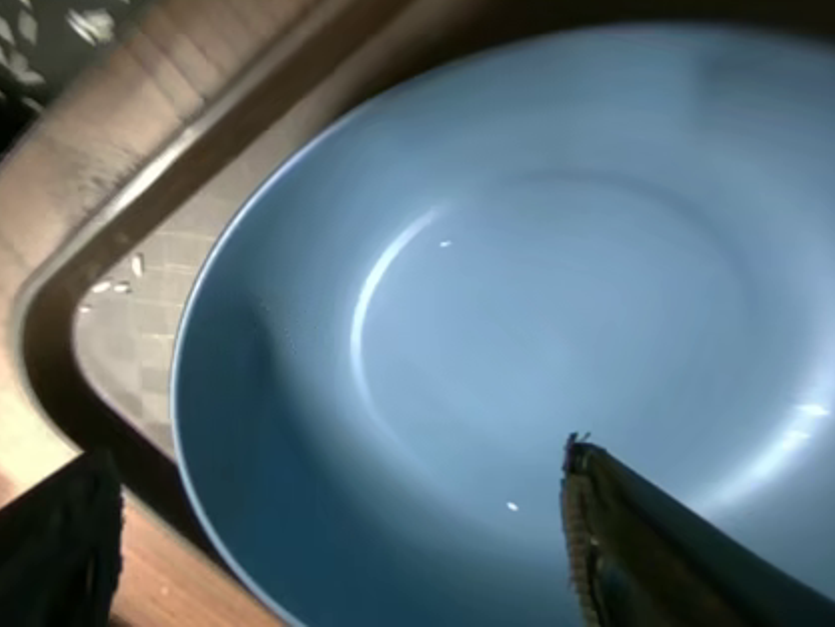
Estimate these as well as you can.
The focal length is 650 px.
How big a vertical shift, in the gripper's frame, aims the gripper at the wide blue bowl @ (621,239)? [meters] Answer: Up: 0.002 m
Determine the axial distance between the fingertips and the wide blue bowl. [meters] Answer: About 0.096 m
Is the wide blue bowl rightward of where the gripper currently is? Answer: Yes
